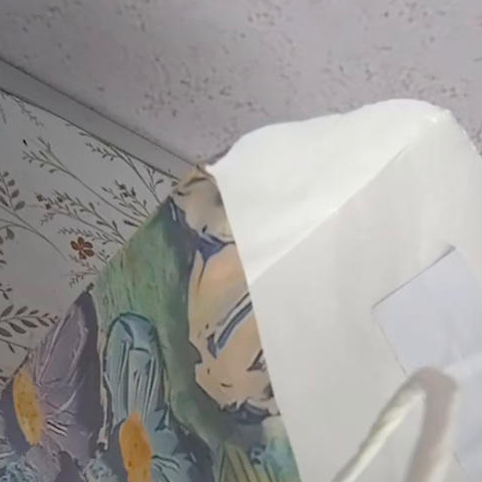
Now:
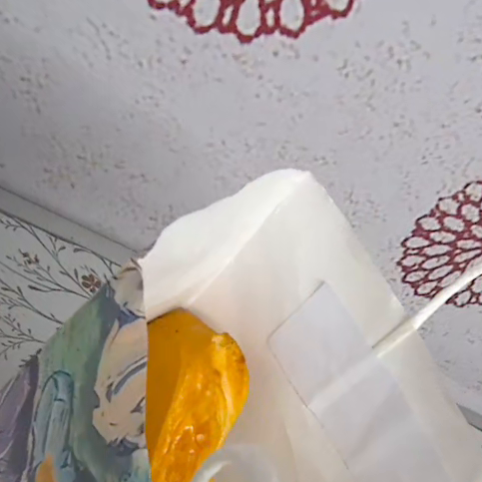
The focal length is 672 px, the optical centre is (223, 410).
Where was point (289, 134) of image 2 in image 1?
[417, 60]
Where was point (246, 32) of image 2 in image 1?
out of view
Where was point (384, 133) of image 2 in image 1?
out of view
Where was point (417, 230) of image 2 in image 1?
out of view
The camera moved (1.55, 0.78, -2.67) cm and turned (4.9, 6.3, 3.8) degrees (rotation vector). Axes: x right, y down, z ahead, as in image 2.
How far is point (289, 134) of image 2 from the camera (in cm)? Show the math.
Same point in image 1: (417, 60)
Lens distortion: small, but non-square pixels can throw off triangulation
Depth by eye ≈ 50.4 cm
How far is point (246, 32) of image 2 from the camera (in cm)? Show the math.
Same point in image 1: out of view, so can't triangulate
Depth by eye ≈ 43.5 cm
